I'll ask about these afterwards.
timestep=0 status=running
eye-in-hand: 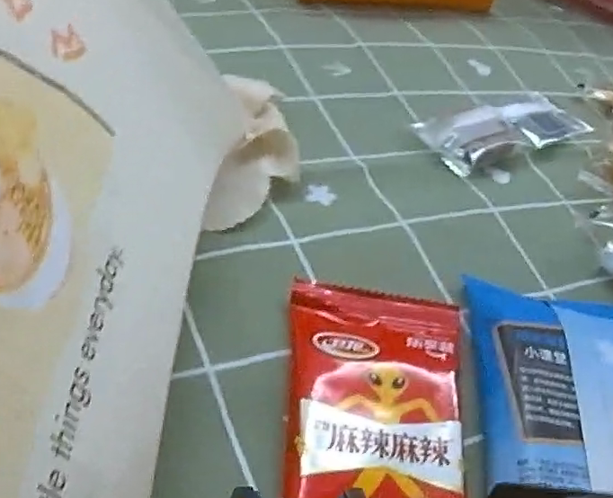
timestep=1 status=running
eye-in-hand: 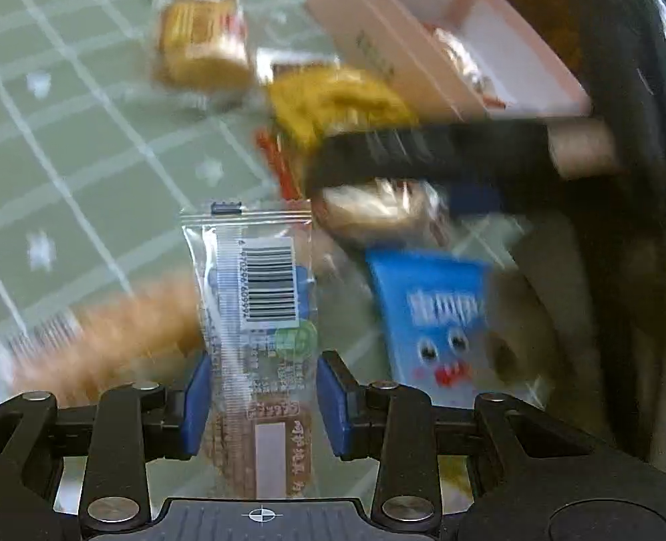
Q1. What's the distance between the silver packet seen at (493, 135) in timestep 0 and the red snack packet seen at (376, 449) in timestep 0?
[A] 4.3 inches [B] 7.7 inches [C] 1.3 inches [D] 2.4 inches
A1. B

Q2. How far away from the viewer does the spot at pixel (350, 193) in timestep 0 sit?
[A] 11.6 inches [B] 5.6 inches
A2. A

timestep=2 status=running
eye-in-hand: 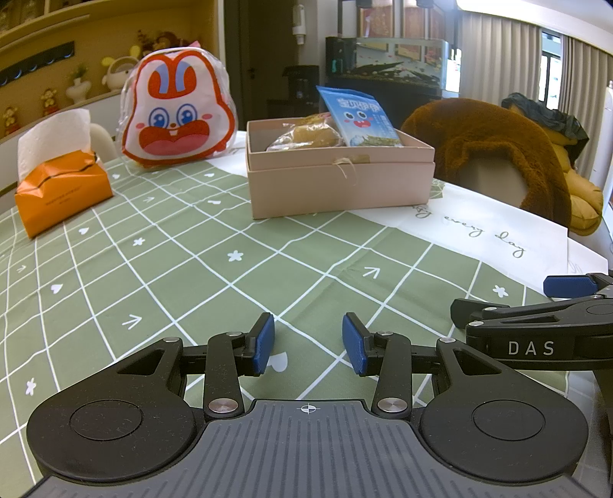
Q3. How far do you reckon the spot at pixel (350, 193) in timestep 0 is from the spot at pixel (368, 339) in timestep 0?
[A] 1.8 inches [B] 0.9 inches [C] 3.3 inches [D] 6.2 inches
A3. C

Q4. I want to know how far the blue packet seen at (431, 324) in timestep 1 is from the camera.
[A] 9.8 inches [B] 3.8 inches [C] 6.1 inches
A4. A

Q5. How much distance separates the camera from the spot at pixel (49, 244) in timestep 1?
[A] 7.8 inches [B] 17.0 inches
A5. A

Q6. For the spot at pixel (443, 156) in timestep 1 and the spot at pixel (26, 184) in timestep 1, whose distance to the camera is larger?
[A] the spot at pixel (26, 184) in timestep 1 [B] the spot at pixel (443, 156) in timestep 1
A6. A

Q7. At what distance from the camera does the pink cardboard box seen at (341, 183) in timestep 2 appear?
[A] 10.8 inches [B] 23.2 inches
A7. A

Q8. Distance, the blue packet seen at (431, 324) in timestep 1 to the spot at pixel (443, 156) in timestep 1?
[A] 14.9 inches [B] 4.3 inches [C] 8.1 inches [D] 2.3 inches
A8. B

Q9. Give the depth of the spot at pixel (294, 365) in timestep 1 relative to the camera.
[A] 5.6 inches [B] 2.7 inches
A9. A

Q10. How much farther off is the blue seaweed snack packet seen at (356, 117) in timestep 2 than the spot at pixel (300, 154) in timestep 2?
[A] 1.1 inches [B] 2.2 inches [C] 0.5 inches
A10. B

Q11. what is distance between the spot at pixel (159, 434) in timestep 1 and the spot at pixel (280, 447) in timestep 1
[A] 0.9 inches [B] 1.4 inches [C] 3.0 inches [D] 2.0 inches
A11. D

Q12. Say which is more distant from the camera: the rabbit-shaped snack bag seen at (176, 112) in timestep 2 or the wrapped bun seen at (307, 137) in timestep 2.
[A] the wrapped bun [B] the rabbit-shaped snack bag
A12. B

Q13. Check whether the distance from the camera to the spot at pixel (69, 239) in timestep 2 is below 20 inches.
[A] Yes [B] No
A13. A

